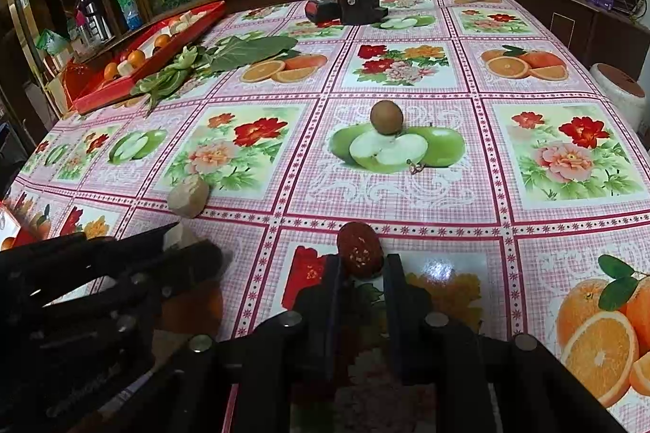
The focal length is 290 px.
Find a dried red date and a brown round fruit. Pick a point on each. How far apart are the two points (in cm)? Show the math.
Dried red date: at (359, 249), depth ≈ 12.1 cm
Brown round fruit: at (386, 116), depth ≈ 16.8 cm
Gap in the image plane ≈ 7.0 cm
Depth gap = 16.8 - 12.1 = 4.7 cm
Straight-line distance = √(gap in the image plane² + depth gap²) = √(7.0² + 4.7²) = 8.4 cm
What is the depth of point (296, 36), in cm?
31.3
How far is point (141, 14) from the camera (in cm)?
87.2
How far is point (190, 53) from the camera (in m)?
0.279
